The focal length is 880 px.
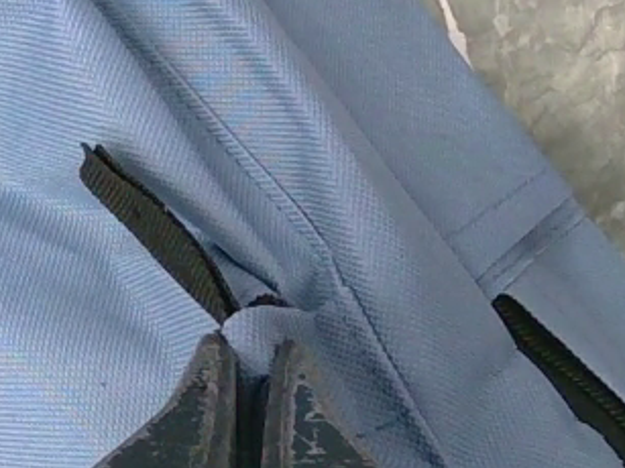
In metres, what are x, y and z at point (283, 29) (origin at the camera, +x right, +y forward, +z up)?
(-0.007, 0.202, 0.047)

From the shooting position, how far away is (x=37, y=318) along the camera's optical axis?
185 mm

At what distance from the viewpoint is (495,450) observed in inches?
6.49

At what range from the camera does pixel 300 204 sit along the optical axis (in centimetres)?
17.5

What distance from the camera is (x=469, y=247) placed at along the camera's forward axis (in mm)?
195

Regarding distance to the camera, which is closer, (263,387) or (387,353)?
(263,387)

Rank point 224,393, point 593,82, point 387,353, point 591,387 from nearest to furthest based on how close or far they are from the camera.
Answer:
point 224,393
point 387,353
point 591,387
point 593,82

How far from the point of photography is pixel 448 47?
0.222 metres

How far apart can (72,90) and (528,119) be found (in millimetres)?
179

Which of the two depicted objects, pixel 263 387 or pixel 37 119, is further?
pixel 37 119

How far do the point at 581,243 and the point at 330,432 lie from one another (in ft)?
0.442

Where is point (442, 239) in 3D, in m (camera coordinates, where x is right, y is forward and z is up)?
(0.026, 0.177, -0.001)

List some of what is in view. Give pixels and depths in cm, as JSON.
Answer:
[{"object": "black zip", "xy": [157, 228], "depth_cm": 17.1}]

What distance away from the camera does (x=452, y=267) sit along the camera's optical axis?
17.7 cm

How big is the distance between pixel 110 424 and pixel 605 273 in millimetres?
124

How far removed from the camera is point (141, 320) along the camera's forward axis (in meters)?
0.182

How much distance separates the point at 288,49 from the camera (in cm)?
18.1

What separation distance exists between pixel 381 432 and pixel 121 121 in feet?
0.273
